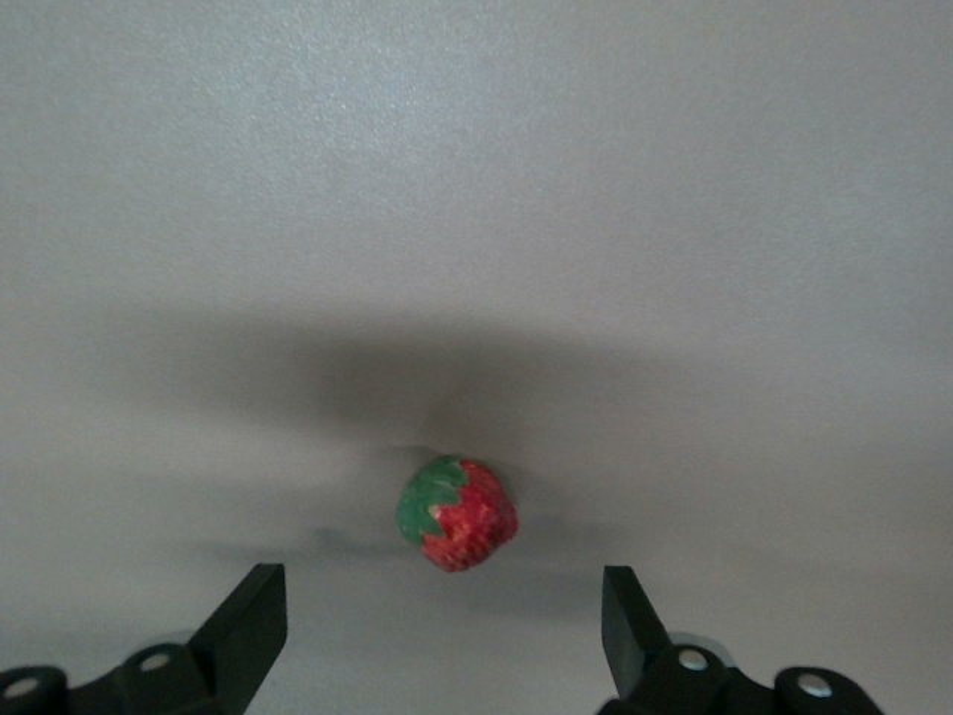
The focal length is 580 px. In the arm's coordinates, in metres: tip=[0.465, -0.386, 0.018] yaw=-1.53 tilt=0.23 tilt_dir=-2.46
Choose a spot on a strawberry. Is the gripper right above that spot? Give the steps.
Strawberry: pixel (454, 510)
Where the gripper would land: (439, 541)
Gap right in the picture ≈ 0.004 m
Gap up in the picture ≈ 0.025 m
Picture right, in the arm's axes = (cos(yaw), sin(yaw)) = (cos(-1.53), sin(-1.53)) = (0.041, -0.999)
Picture up, in the arm's axes = (-sin(yaw), cos(yaw)) = (0.999, 0.041)
Move = gap right * picture right + gap up * picture up = 0.004 * (0.041, -0.999) + 0.025 * (0.999, 0.041) = (0.025, -0.003) m
Target = tip + move = (0.465, -0.386) + (0.025, -0.003) = (0.490, -0.389) m
Length of the move = sqrt(0.025^2 + (-0.003)^2) = 0.025 m
Lined up (within 0.02 m)? 0.025 >= 0.02, so no
